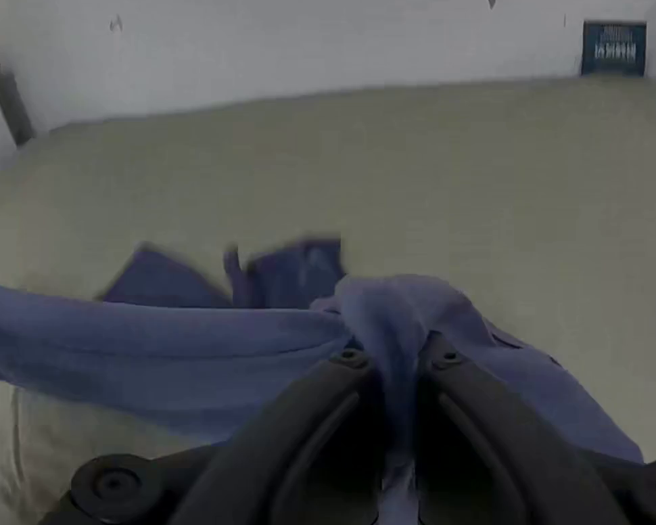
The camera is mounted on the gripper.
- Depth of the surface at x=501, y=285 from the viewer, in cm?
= 32.5
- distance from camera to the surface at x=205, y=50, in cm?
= 84.0
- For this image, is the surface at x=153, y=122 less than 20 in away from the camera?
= Nope
